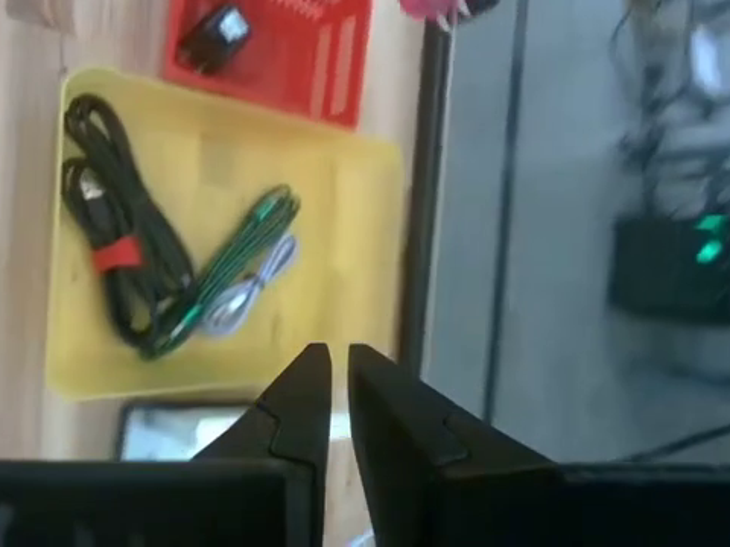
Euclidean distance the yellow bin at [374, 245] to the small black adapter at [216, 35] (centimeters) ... 20
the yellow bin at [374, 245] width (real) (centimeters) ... 26
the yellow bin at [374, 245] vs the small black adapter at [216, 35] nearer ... small black adapter
